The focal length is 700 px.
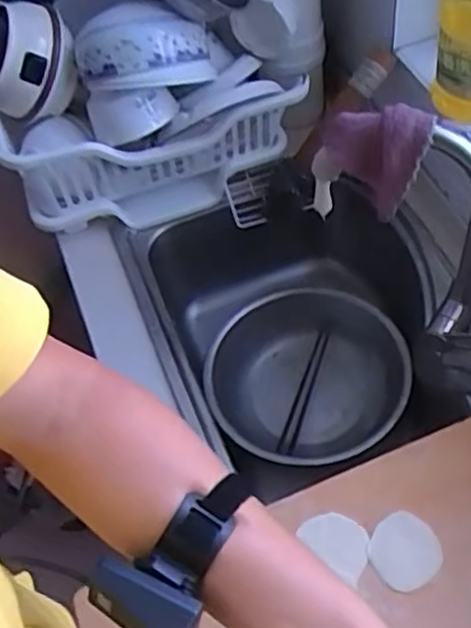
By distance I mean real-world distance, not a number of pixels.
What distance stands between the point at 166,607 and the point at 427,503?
0.457m

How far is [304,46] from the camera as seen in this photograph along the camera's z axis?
1054 mm

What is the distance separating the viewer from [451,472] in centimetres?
80.0

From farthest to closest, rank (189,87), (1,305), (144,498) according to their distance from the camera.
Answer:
(189,87)
(144,498)
(1,305)

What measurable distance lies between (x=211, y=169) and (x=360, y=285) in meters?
0.331

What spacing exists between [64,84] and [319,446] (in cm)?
66.2

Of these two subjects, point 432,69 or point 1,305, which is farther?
point 432,69

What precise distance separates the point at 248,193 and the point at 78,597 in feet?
2.164

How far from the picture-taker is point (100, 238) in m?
1.111

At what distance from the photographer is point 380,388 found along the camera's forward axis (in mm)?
1102

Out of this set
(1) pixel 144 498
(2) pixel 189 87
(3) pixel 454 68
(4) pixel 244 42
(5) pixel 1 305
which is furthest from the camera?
(4) pixel 244 42

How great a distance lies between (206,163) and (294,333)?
0.313 metres

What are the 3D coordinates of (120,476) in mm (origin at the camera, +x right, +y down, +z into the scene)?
(-71, 102, 448)

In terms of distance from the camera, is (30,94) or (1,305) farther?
(30,94)

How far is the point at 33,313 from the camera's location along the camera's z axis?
409 mm

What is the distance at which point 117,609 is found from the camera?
42.1cm

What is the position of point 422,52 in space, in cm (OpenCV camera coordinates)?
(28.0, -39.0, 102.4)

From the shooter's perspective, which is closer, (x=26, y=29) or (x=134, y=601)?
(x=134, y=601)

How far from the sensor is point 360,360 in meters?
1.128

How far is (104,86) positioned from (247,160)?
255 millimetres

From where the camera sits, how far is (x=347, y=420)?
111.2 centimetres

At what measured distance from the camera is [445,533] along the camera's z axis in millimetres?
766

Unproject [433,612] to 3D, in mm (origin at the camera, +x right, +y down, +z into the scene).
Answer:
(206, 311, 713)
